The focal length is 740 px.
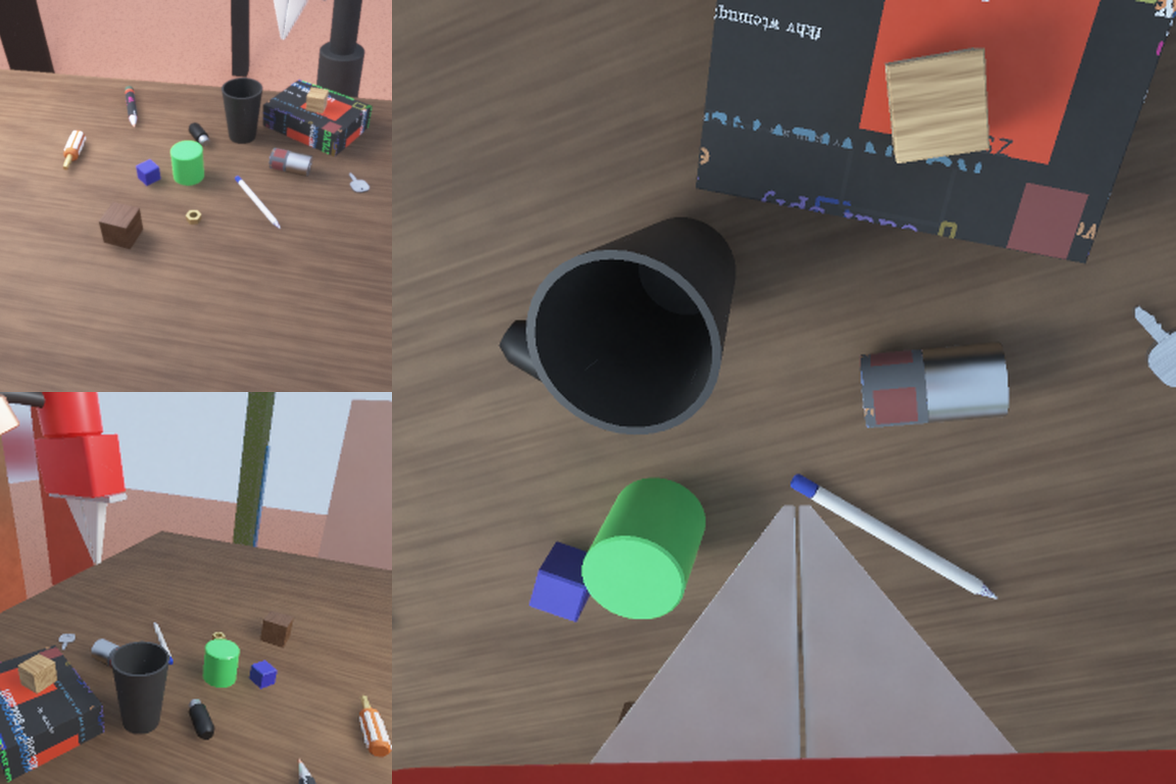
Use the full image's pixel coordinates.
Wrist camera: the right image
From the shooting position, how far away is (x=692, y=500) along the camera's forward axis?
379mm

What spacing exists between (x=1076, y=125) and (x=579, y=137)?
0.20m

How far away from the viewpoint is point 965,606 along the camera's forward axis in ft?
1.31

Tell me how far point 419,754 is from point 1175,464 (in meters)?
0.50

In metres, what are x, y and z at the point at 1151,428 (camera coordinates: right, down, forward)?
(0.171, 0.017, 0.343)

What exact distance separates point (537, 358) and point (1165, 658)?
0.36 meters

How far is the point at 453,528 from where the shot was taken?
0.41 meters

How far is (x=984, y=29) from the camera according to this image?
0.790 ft

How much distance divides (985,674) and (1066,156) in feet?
0.96

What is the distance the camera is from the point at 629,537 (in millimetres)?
336

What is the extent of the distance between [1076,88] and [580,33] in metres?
0.19

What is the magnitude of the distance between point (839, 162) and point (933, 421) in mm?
119

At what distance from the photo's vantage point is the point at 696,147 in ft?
1.01

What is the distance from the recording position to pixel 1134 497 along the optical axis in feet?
1.18

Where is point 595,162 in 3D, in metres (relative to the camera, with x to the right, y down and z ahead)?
(-0.081, -0.098, 0.316)

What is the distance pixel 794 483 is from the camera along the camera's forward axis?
366 mm

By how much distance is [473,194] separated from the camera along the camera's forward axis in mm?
327

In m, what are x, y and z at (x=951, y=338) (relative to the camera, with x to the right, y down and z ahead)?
(0.076, -0.024, 0.334)
